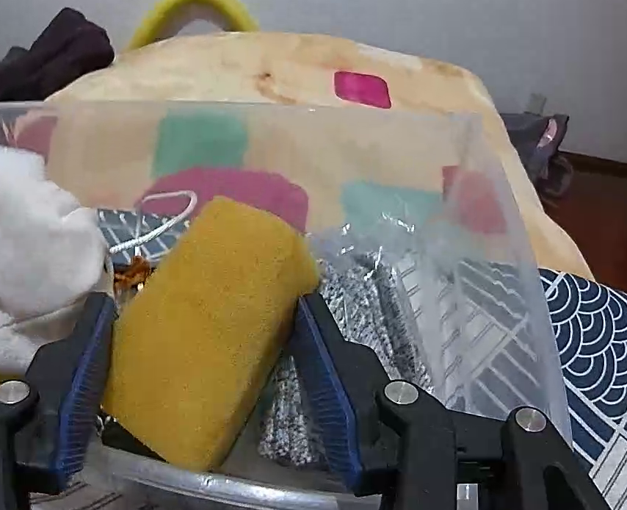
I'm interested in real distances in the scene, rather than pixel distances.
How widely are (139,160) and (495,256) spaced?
0.17 m

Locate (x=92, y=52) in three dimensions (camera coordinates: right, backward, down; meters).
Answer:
(-0.362, -0.644, -0.341)

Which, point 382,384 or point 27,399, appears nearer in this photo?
point 27,399

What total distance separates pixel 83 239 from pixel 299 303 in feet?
0.21

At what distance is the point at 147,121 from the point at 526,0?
1573 millimetres

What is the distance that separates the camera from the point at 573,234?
4.779ft

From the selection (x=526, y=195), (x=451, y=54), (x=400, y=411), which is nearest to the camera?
(x=400, y=411)

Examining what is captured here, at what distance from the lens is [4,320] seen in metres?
0.10

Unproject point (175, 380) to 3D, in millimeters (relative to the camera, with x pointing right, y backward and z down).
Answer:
(-30, -98, 29)

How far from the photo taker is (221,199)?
12.3 cm

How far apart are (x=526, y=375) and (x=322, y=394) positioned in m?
0.06

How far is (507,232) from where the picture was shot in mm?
144

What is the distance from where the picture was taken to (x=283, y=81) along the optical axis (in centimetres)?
61.7

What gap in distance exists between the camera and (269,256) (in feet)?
0.37

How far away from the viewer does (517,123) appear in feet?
4.68

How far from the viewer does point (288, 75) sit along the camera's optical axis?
0.64 m

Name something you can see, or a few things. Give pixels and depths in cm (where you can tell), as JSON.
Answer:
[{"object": "silvery bag", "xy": [360, 305]}, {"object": "yellow sponge", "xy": [205, 327], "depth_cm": 10.4}, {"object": "white cord", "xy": [168, 209]}, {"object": "clear bin", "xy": [492, 268]}, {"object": "blue patterned bedcover", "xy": [602, 371]}]

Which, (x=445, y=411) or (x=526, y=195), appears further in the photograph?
(x=526, y=195)
